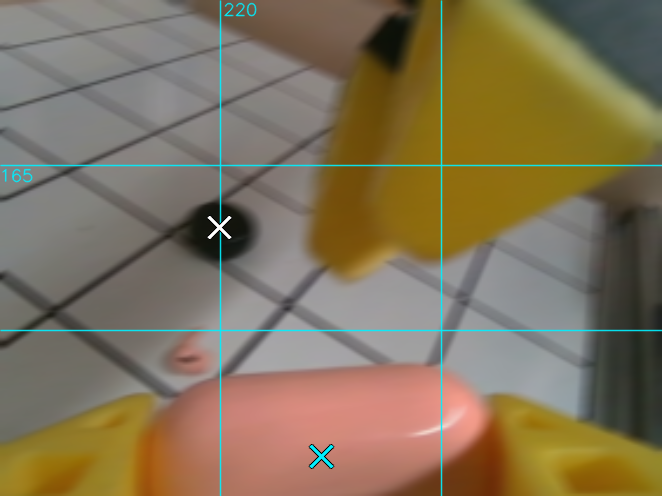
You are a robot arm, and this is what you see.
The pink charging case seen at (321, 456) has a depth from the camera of 8 centimeters.
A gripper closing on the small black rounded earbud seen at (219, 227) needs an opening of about 5 centimeters.
